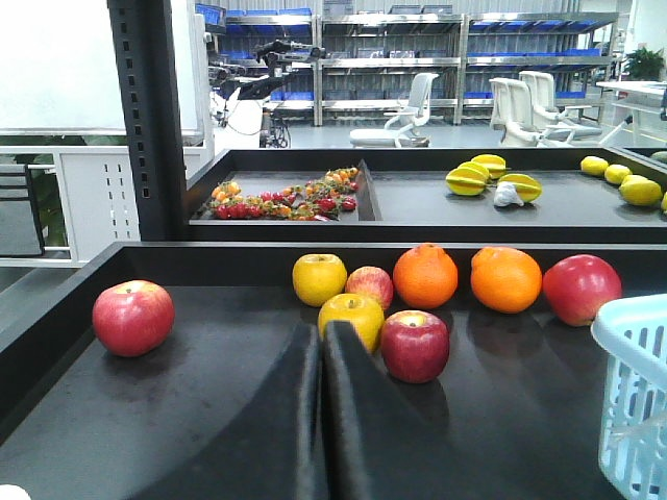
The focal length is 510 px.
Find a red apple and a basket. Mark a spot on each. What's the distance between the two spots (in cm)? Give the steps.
Red apple: pixel (582, 281), depth ≈ 67.7 cm
Basket: pixel (644, 450), depth ≈ 38.8 cm
Gap across the image ≈ 14.3 cm
Depth gap = 67.7 − 38.8 = 28.9 cm
Straight-line distance = √(gap across the image² + depth gap²) = √(14.3² + 28.9²) = 32.2 cm
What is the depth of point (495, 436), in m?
0.510
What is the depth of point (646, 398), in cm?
39.0
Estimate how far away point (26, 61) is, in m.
1.504
